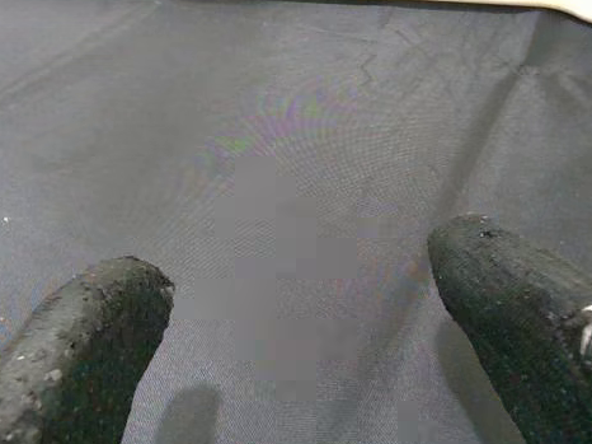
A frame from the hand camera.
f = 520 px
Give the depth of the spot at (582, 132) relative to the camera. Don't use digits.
Twenty-one centimetres.
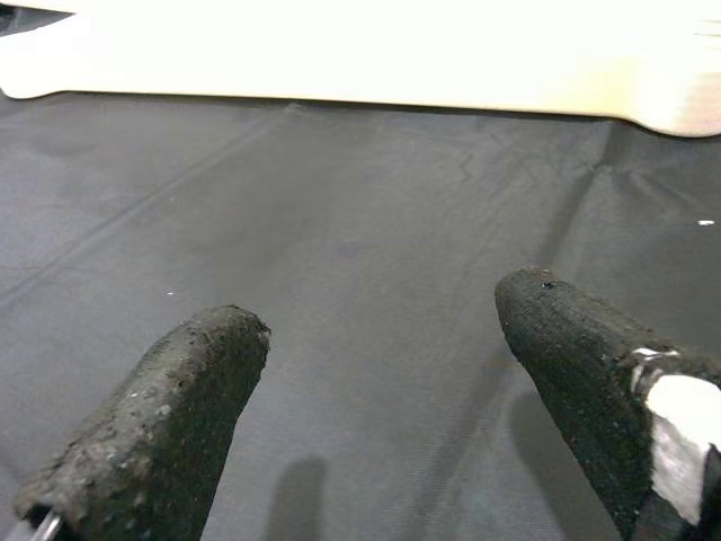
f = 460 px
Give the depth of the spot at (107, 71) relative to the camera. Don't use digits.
Thirty-eight centimetres.
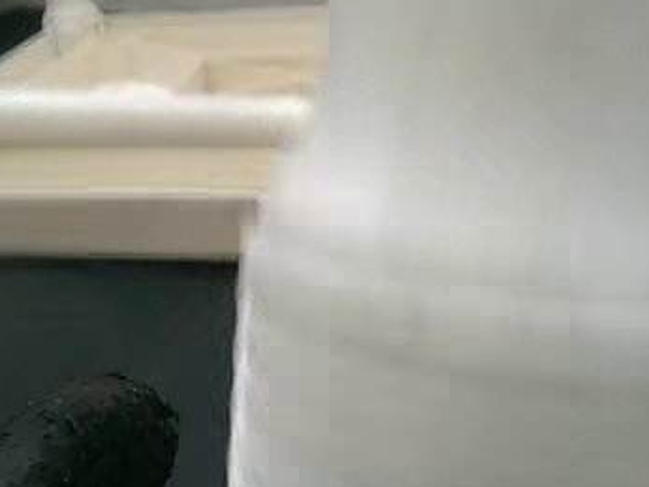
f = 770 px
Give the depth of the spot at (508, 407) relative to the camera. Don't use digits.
Six centimetres.
